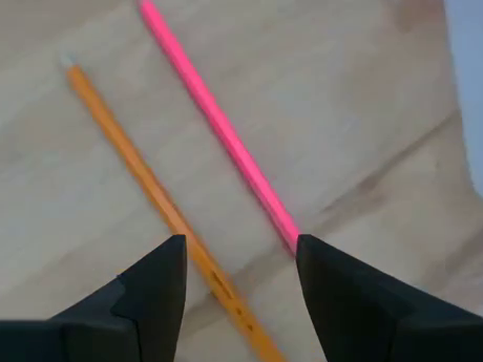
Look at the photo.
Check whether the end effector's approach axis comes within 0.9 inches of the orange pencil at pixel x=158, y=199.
No.
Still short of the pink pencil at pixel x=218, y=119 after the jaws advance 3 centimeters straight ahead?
Yes.
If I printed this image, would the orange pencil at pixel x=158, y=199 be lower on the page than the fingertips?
No.
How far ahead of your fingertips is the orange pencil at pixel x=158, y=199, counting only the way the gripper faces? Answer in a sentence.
The fingertips would draw level with the orange pencil at pixel x=158, y=199 after a forward move of 0.034 meters.
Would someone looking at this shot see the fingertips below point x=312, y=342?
No.
